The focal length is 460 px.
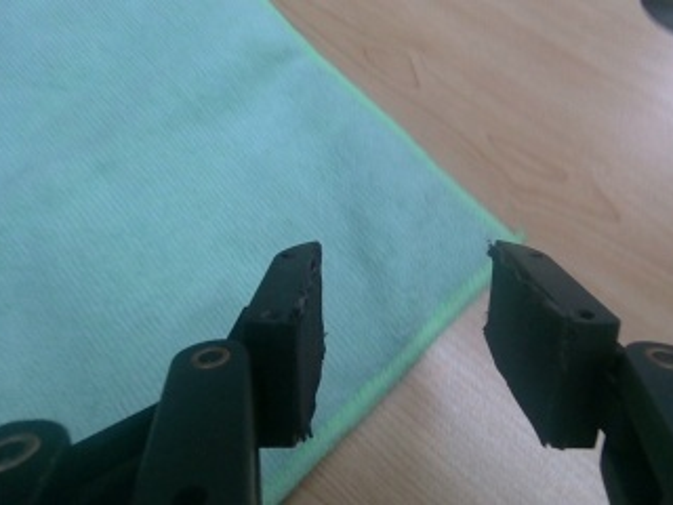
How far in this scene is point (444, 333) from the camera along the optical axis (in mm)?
159

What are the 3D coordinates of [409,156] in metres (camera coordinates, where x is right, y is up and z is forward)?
(0.030, 0.039, 0.186)

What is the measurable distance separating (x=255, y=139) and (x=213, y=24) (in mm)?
68

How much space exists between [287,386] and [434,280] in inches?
4.05

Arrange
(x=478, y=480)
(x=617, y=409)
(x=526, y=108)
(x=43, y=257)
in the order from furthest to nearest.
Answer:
(x=526, y=108) → (x=43, y=257) → (x=478, y=480) → (x=617, y=409)

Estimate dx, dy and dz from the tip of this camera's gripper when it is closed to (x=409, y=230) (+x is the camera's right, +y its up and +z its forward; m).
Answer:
(0.011, 0.015, 0.062)

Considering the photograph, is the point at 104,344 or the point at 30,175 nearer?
the point at 104,344

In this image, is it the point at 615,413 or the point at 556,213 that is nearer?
the point at 615,413

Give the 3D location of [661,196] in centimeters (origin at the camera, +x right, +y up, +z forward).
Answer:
(13.3, 2.3, 17.7)

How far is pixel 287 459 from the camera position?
14.6 cm

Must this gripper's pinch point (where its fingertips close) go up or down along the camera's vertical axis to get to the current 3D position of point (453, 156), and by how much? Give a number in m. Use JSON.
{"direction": "up", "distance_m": 0.046}

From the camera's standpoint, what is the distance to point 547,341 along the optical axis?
0.239 feet

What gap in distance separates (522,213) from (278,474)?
0.129m

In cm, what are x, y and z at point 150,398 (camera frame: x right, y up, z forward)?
(-6.1, -4.8, 15.4)

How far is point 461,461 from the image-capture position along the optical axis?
0.145 meters

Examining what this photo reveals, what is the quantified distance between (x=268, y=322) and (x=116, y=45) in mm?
192

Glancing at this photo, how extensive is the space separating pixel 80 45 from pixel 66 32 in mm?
11

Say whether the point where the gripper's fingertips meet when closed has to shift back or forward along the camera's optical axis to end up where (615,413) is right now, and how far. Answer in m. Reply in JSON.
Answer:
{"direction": "back", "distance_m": 0.046}

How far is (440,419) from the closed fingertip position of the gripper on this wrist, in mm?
64

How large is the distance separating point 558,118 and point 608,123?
0.022m

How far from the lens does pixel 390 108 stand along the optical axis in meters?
0.195

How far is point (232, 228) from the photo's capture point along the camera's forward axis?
6.91 inches

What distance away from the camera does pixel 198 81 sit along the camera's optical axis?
0.201 metres

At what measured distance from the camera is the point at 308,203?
179mm

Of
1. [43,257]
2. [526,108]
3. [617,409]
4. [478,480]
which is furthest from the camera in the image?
[526,108]

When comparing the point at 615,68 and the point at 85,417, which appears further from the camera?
the point at 615,68

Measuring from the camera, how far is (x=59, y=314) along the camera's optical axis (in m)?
0.165
